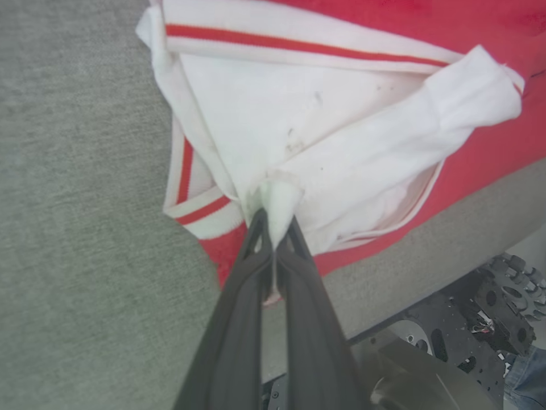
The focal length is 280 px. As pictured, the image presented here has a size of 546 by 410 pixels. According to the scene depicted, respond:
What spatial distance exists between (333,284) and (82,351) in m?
0.110

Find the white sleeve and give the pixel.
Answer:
[355,148]

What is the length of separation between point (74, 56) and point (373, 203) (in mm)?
128

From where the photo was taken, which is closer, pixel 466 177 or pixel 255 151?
pixel 255 151

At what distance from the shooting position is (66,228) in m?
0.101

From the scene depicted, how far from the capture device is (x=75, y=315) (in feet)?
0.344

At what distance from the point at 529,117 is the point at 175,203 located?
0.212 meters

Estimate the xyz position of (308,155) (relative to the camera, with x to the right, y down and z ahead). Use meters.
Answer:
(0.014, -0.020, 0.109)

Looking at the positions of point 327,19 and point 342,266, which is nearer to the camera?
point 327,19

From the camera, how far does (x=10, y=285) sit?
98mm

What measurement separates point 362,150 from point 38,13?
0.416ft

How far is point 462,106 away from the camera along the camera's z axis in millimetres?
107

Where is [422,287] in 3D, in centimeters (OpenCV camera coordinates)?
(9.2, 5.0, 16.7)

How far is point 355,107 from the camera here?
11.8cm

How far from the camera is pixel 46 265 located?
0.101 metres

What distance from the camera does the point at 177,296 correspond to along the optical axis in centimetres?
11.6

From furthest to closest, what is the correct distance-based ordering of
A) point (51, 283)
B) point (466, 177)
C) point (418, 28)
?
point (466, 177) > point (418, 28) > point (51, 283)

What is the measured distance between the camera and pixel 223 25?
3.92 inches
